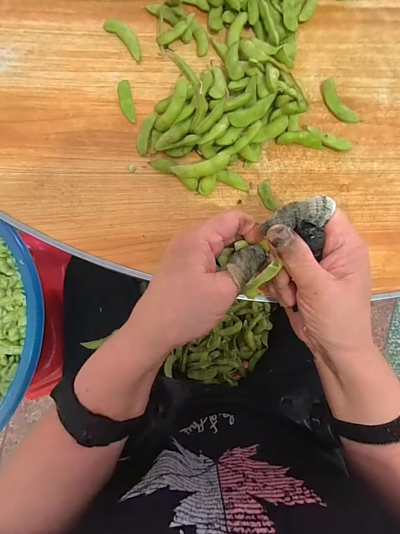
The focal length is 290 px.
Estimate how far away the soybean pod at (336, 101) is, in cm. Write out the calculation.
Endpoints: (323, 80), (353, 123)
Physical size ≈ 5.6 cm
Size in the image = sqrt((353 - 323)^2 + (123 - 80)^2) = 52 px
Depth = focal length * physical size / size in the image = 290 * 5.6 / 52 = 31.2 cm
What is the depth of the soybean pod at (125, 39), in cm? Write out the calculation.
Endpoints: (105, 21), (141, 57)
Physical size ≈ 5.3 cm
Size in the image = sqrt((141 - 105)^2 + (57 - 21)^2) = 51 px
Depth = focal length * physical size / size in the image = 290 * 5.3 / 51 = 30.1 cm
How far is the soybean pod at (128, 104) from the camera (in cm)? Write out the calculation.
Endpoints: (122, 80), (132, 123)
Physical size ≈ 4.5 cm
Size in the image = sqrt((132 - 122)^2 + (123 - 80)^2) = 44 px
Depth = focal length * physical size / size in the image = 290 * 4.5 / 44 = 29.7 cm
